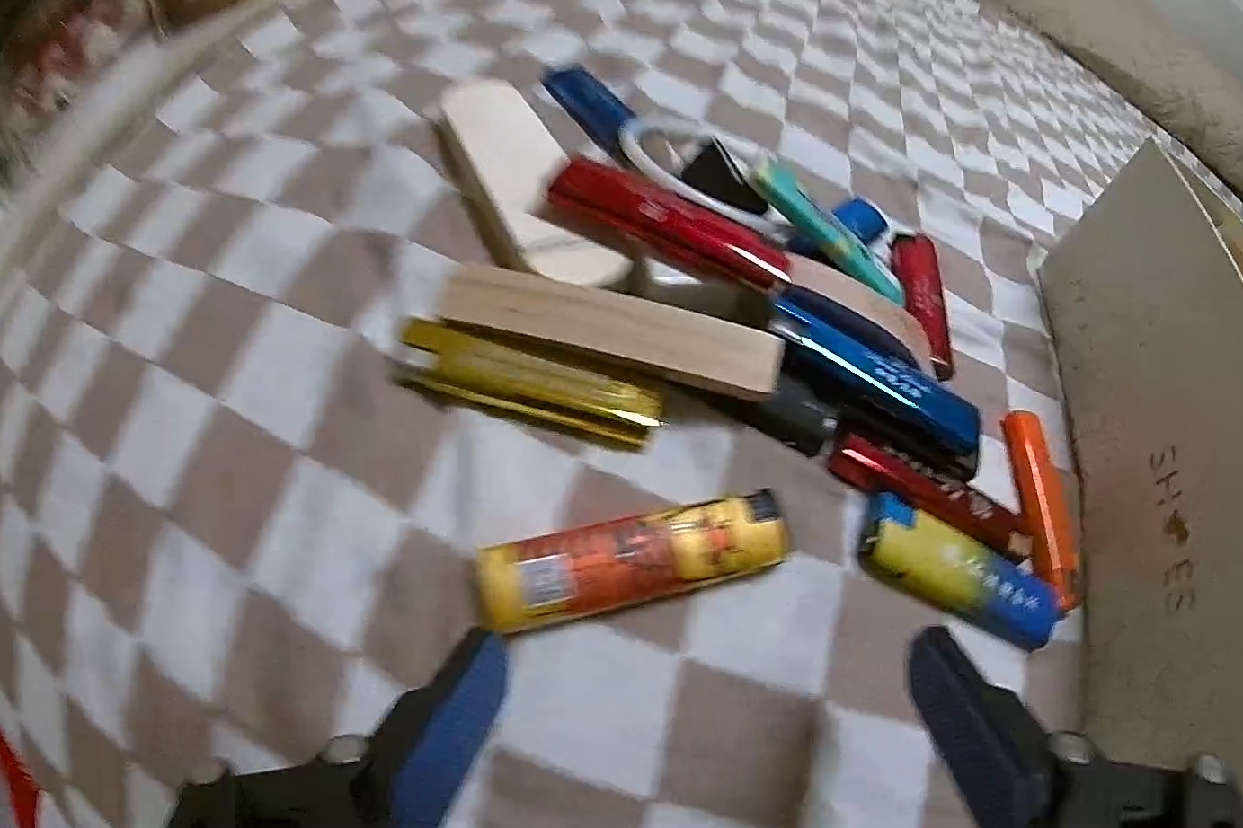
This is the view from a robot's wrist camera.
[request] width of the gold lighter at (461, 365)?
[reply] 1.8 centimetres
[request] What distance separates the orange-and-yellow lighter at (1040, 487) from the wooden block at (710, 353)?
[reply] 13.8 centimetres
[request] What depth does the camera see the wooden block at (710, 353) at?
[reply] 14.7 centimetres
